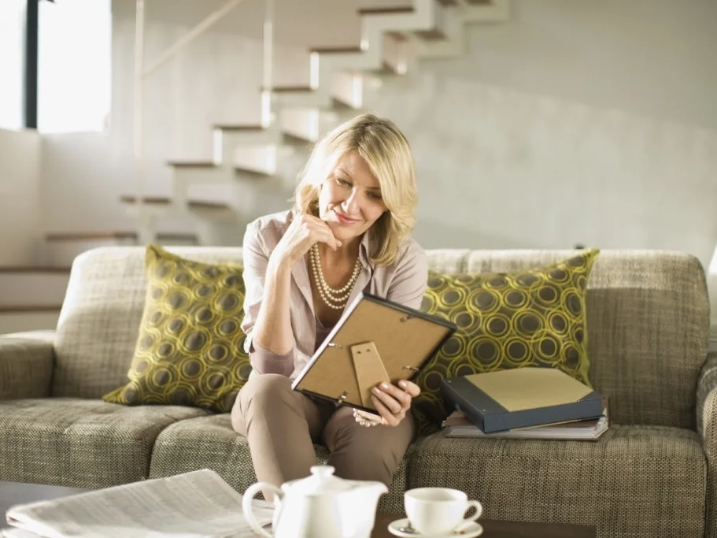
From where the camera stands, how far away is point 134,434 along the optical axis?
84.9 inches

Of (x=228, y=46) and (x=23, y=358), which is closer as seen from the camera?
(x=23, y=358)

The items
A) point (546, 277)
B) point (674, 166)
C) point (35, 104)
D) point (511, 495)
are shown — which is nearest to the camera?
point (511, 495)

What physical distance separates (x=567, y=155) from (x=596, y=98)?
1.11ft

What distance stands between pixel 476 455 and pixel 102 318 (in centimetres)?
123

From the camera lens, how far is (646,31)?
202 inches

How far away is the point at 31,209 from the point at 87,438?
4.20 meters

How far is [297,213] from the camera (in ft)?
7.12

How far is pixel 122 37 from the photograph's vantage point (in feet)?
19.9

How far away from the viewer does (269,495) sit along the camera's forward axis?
156cm

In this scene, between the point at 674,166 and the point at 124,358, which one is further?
the point at 674,166

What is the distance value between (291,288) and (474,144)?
345cm

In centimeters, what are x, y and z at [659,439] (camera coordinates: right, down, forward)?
(63, 36, 205)

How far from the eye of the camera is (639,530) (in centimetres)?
194

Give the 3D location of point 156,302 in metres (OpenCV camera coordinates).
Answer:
(-0.54, 0.09, 2.59)

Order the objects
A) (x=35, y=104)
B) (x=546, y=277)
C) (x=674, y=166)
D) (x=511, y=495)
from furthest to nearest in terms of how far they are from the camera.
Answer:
(x=35, y=104) > (x=674, y=166) > (x=546, y=277) > (x=511, y=495)

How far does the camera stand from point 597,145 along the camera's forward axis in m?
5.18

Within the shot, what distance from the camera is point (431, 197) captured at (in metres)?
5.47

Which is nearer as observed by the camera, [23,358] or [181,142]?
[23,358]

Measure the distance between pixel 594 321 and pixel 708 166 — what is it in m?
2.89

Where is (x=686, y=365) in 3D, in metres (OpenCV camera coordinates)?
(0.80, 0.23, 2.38)

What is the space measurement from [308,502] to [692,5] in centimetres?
462

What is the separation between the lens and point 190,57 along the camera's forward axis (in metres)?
5.94
